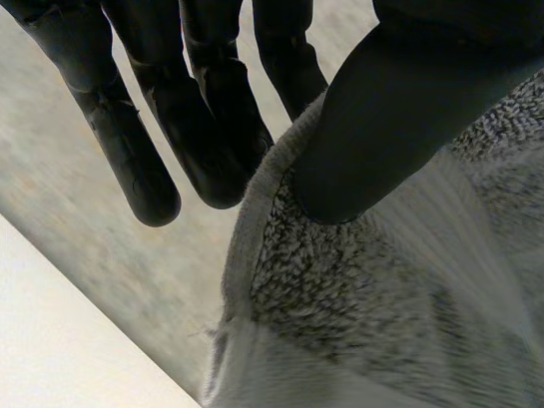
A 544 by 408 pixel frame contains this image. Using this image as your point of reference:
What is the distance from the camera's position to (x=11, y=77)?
708 mm

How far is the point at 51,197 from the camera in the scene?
0.74 metres

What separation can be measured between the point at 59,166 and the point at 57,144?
41mm

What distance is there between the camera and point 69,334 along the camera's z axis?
0.64 m

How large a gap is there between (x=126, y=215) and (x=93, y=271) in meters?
0.13

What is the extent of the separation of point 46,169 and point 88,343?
1.092ft

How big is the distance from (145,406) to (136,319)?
17.9cm

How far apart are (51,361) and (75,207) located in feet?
0.97

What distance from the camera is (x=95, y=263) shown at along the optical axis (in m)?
0.75

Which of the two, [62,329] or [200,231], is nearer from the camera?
[62,329]

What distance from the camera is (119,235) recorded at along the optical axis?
2.476 feet

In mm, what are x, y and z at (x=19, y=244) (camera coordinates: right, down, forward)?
(-458, 74, 698)

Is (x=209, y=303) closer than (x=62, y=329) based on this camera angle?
No

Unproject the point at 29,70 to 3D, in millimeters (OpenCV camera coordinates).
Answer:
(-443, -244, 710)

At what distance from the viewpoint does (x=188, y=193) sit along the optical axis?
2.508 feet

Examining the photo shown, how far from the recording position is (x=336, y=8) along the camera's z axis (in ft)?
2.20

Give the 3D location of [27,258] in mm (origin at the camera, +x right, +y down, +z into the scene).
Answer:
(-438, 99, 690)

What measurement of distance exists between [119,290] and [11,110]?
39.0 cm

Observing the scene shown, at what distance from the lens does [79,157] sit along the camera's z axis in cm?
74.1

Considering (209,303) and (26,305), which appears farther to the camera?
(209,303)

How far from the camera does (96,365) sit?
0.64m
